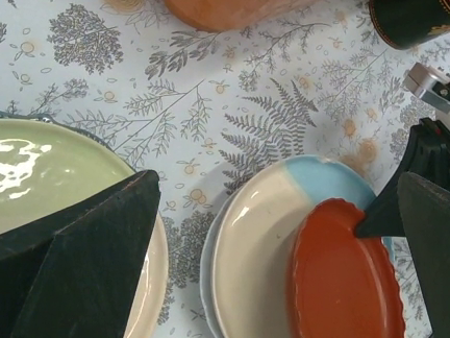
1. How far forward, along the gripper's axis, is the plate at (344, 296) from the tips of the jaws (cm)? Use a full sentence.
To be level with the plate at (344, 296), the gripper must still advance 3.9 centimeters.
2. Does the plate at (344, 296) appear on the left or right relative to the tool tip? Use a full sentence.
Compared with the jaws, the plate at (344, 296) is off to the right.
